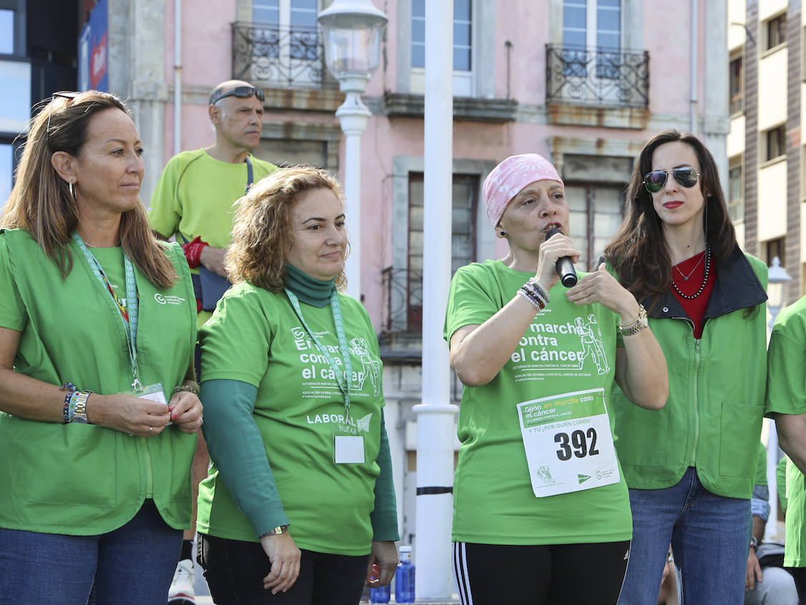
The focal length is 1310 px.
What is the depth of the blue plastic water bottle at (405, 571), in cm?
652.0
